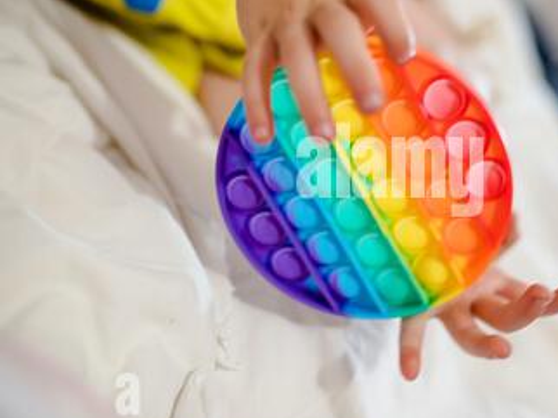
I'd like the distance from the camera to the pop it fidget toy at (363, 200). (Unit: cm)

46.9 centimeters.

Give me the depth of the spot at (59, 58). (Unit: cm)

54.8 centimeters.

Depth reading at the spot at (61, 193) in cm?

49.5 centimeters.

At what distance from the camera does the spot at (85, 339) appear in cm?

45.2 centimeters.

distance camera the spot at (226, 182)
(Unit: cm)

47.4 centimeters.

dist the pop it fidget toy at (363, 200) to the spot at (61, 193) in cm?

13.8 centimeters.

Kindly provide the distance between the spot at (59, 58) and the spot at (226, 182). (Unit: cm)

13.4 centimeters.

